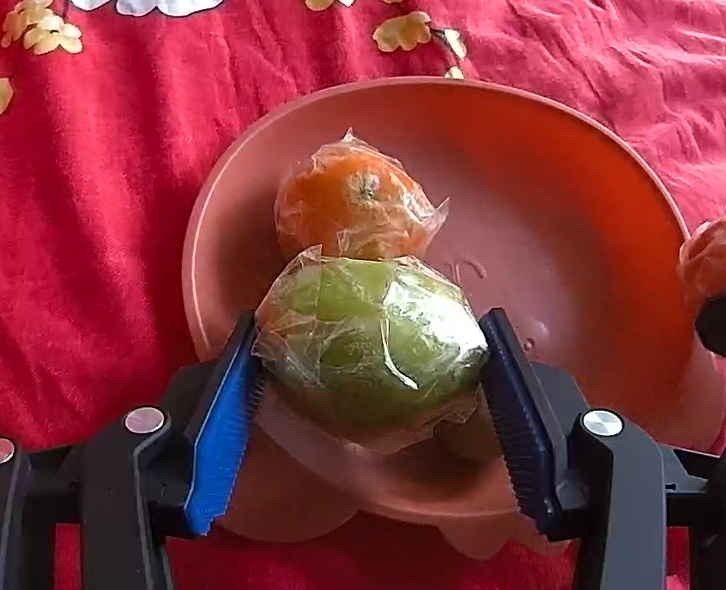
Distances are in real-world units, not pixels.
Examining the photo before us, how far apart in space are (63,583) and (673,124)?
0.288 m

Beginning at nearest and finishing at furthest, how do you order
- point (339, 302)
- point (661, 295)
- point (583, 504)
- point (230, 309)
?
point (583, 504) < point (339, 302) < point (230, 309) < point (661, 295)

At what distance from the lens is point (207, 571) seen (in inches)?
4.43

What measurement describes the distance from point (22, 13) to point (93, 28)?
0.118 ft

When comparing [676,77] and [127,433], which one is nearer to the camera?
[127,433]

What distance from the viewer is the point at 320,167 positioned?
0.132 m

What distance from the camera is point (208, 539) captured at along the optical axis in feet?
0.377

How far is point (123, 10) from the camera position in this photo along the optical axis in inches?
6.40

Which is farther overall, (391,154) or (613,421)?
(391,154)

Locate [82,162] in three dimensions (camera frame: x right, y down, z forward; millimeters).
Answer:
(-84, -36, 135)

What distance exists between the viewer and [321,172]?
0.432 ft

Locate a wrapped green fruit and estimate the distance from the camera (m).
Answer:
[372, 335], 0.101 m

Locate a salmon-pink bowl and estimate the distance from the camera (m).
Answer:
(456, 103), 0.161 m

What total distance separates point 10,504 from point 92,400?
0.060m

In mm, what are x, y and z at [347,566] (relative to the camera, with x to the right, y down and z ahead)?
(-4, 71, 121)

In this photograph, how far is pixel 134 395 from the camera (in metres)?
0.120

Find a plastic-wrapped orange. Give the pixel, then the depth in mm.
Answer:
[351, 204], 129 mm

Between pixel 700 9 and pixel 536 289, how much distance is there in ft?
0.850

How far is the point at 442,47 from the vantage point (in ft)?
0.604

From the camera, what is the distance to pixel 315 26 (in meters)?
0.181
